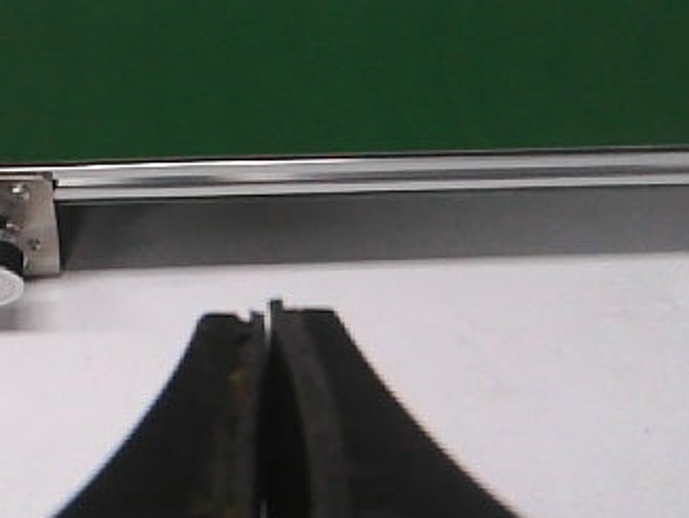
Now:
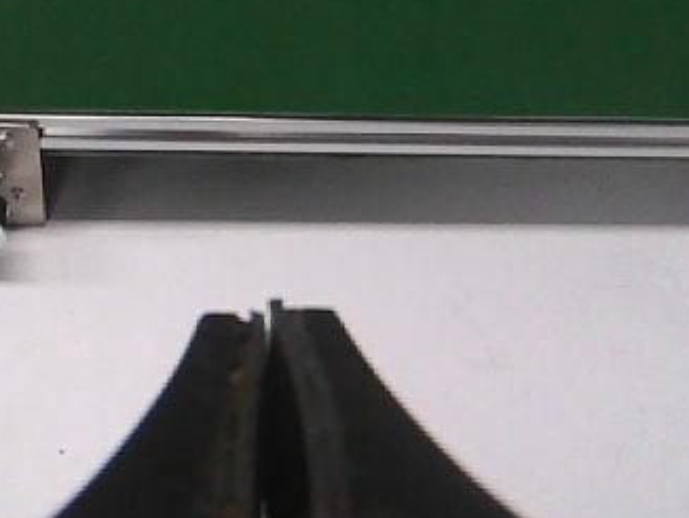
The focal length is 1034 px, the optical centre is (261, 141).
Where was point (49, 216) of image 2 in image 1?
[65, 267]
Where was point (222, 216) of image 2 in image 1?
[234, 260]
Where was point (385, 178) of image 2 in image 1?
[390, 218]
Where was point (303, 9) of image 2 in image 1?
[303, 57]
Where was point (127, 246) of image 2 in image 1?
[143, 292]
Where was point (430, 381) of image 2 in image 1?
[441, 413]
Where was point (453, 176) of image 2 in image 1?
[456, 213]
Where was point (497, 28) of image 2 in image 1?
[490, 68]
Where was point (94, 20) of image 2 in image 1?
[103, 75]
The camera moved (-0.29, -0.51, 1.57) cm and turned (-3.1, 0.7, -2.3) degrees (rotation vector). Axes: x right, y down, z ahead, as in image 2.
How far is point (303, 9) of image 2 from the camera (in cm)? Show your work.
Match in image 1: (303, 57)
Lens distortion: small
With the camera's turn undone = (303, 57) rotated by (3.1, -0.7, 2.3) degrees = (295, 2)
Disparity in x = 295 - 303 = -8 px, too small to triangulate
Estimated depth ≈ 40.6 cm
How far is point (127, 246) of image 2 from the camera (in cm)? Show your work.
Match in image 1: (143, 292)
Lens distortion: small
With the camera's turn undone = (143, 292) rotated by (3.1, -0.7, 2.3) degrees = (126, 230)
Disparity in y = 230 - 246 = -16 px
Pixels from centre = 230 - 141 = 89 px
Depth = (focal length · move down - pixels from centre · move ahead) / disparity = (1034 · (-0.51) - 89 · 1.57) / (-16) = (-527.34 - 139.73) / (-16) = -667.07 / (-16) = 41.7 cm
